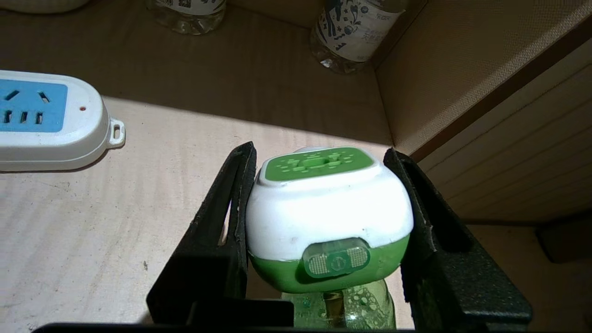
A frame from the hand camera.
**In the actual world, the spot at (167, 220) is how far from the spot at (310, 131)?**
~13.8 centimeters.

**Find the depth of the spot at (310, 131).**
~26.3 centimeters.

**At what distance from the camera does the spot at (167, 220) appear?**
~18.5 centimeters.

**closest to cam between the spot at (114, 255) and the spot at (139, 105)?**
The spot at (114, 255).

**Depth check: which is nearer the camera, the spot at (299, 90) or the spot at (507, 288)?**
The spot at (507, 288).

